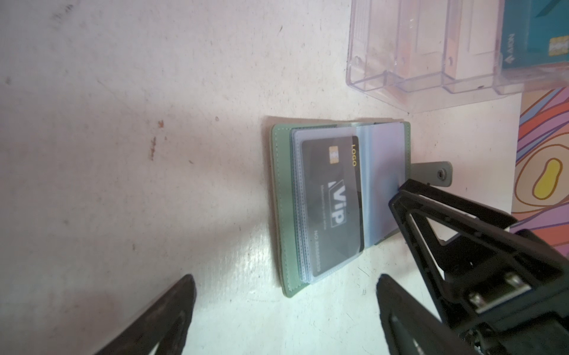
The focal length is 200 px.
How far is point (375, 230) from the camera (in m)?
0.184
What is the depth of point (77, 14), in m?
0.077
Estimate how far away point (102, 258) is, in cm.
8.5
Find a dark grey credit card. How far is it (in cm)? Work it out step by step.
Location: (330, 156)
Edge pixels: (329, 138), (338, 264)
Span in pixels = √((338 - 329)² + (264 - 138)²) = 126 px
Physical span ≈ 9.2 cm
Depth = focal length · physical span / span in pixels = 200 · 9.2 / 126 = 14.6 cm
